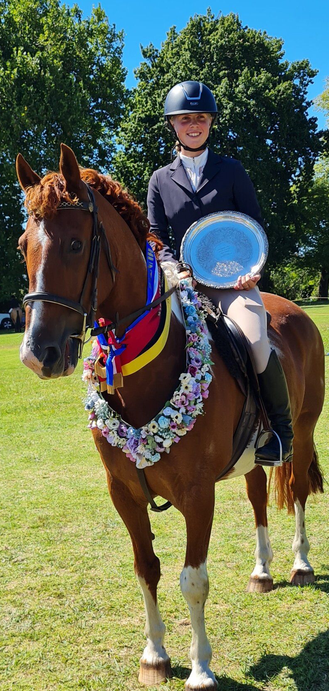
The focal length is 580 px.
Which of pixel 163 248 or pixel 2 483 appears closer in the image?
pixel 163 248

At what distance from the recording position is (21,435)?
10194 millimetres

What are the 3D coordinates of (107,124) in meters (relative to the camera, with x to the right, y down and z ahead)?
(-3.99, -15.44, 40.05)

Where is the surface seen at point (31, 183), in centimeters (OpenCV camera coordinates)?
(-66, -81, 286)

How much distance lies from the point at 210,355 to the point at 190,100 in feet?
5.57

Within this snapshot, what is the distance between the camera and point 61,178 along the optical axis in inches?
106

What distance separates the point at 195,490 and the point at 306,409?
2231 millimetres

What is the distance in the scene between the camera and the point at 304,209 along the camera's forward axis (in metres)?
44.2

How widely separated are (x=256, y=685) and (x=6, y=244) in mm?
35648

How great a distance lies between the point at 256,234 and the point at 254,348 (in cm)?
75

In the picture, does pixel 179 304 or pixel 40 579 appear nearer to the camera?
pixel 179 304

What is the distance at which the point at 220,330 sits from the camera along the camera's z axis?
3662mm

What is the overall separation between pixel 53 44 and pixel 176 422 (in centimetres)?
3882

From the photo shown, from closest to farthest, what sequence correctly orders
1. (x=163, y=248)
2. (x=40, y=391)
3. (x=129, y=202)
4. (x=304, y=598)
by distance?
(x=129, y=202) → (x=163, y=248) → (x=304, y=598) → (x=40, y=391)

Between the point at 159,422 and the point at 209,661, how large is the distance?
1500 millimetres

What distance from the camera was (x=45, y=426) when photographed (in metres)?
10.8

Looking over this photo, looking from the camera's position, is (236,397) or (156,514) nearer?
(236,397)

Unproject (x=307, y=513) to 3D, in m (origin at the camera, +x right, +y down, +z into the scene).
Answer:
(1.48, 1.74, 6.17)

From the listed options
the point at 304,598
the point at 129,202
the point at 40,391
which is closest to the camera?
the point at 129,202

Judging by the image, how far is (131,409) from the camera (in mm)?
3204

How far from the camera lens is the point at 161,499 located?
6.05m

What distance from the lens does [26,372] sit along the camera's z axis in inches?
649

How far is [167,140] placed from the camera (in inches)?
1296
